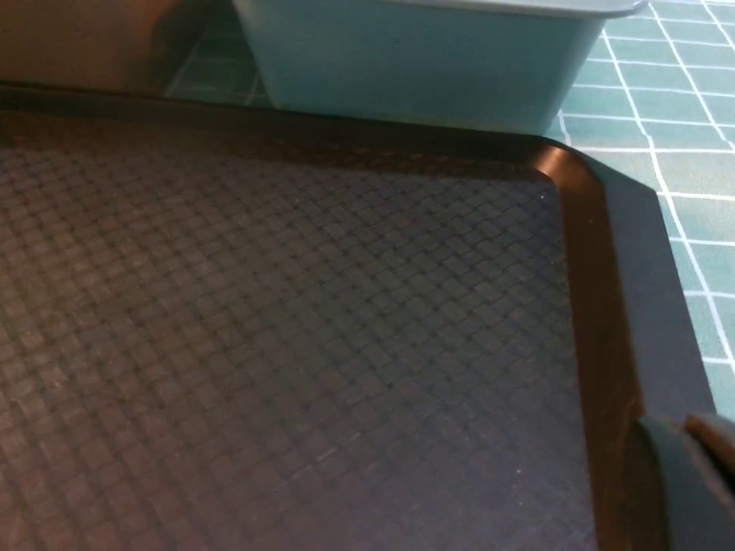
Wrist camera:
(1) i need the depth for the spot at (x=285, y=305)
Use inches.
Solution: 11.9 inches
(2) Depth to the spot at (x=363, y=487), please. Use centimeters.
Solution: 23.8 centimeters
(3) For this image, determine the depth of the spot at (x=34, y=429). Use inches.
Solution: 10.1 inches
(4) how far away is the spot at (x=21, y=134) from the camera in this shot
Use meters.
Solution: 0.398 meters
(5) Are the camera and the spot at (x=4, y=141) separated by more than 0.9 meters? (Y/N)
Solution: N
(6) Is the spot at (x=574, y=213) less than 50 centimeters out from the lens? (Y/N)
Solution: Y
